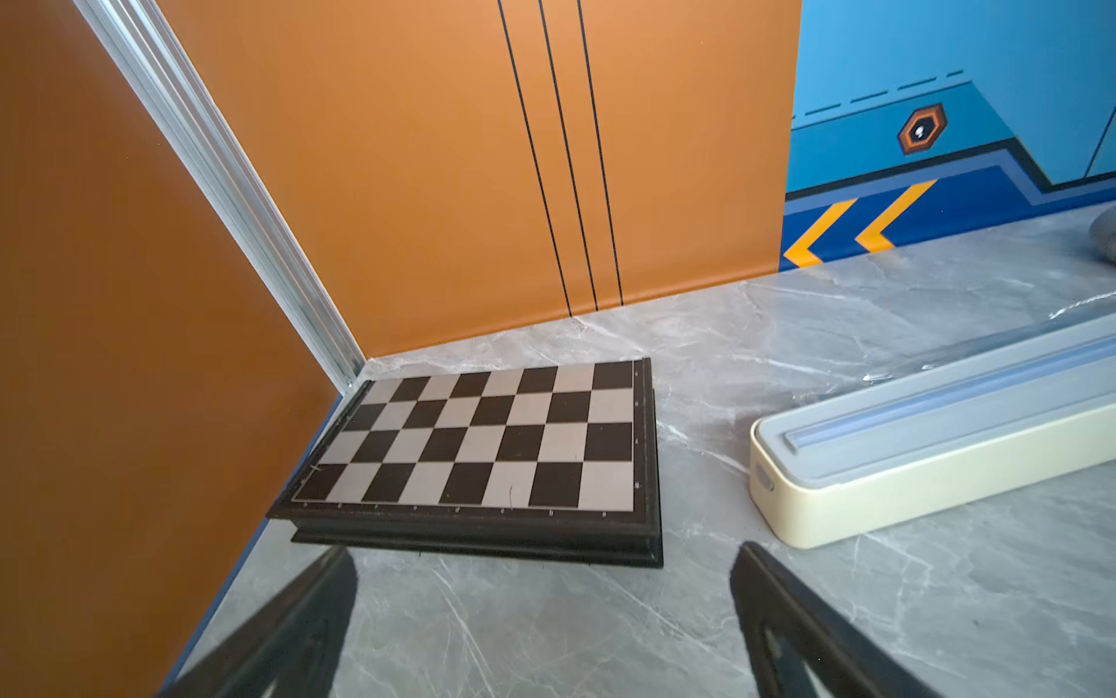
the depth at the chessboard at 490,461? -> 12.0 inches
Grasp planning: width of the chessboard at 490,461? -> 6.4 inches
